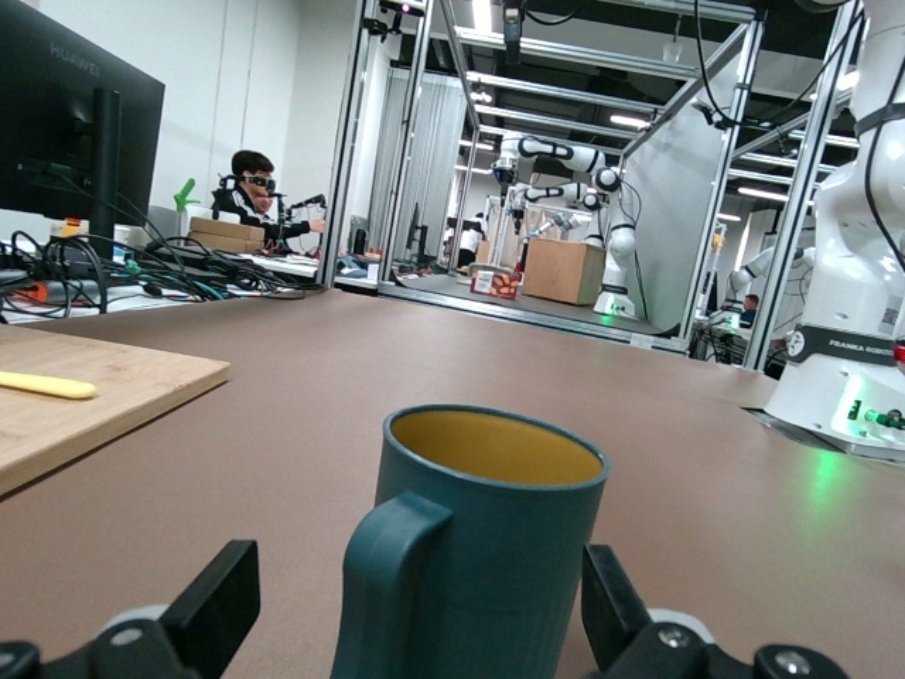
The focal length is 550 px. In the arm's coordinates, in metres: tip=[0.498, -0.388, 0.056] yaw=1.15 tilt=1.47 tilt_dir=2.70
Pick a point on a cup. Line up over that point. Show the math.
Cup: at (463, 559)
Going straight down, the gripper lands at: (422, 553)
Gap right in the image ~ 0.011 m
Gap up in the image ~ -0.008 m
Image right, in the arm's axes = (cos(yaw), sin(yaw)) = (cos(1.15), sin(1.15)) = (0.408, 0.913)
Image up, in the arm's axes = (-sin(yaw), cos(yaw)) = (-0.913, 0.408)
Move = gap right * image right + gap up * image up = 0.011 * (0.408, 0.913) + (-0.008) * (-0.913, 0.408) = (0.012, 0.007) m
New position = tip + move = (0.498, -0.388) + (0.012, 0.007) = (0.510, -0.381) m
Distance to move = sqrt(0.012**2 + 0.007**2) = 0.014 m
Lined up before the move (within 0.02 m)? 0.014 < 0.02, so yes
